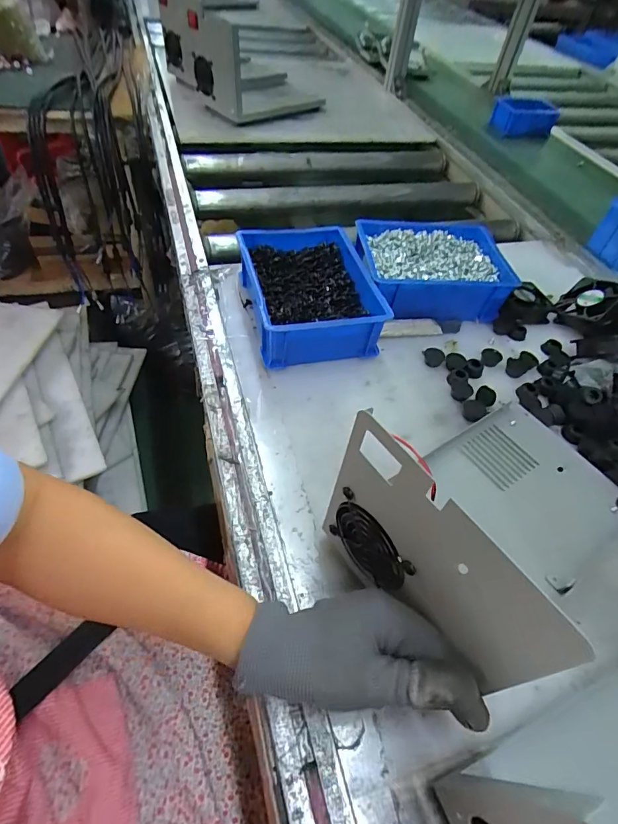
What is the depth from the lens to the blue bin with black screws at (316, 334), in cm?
54.5
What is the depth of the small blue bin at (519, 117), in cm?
108.6
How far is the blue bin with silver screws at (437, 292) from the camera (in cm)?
60.3
